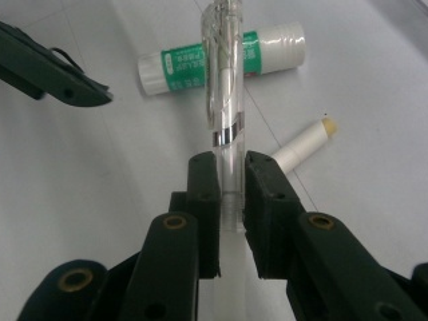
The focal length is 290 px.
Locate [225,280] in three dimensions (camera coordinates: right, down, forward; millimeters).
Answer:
(3, 37, 91)

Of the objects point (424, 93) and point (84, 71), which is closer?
point (424, 93)

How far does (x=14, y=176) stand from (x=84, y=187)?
0.052 m

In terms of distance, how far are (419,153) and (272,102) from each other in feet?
0.278

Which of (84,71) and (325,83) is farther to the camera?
(84,71)

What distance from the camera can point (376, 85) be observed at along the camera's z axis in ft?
0.575

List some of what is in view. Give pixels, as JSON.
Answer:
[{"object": "clear pen", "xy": [225, 80]}]

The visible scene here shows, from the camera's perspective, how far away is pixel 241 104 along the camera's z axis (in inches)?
3.59

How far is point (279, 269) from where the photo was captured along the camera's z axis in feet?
0.247

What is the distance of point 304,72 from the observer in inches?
7.19

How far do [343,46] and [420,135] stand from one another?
0.070m

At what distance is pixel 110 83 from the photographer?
0.196m

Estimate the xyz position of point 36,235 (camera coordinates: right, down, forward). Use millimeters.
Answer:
(-107, 45, 172)

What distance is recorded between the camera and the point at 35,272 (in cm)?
16.5

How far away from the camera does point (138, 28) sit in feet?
0.681

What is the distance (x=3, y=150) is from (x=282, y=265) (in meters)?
0.200

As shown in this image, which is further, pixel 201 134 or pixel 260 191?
pixel 201 134

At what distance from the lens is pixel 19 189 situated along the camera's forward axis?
18.1 centimetres
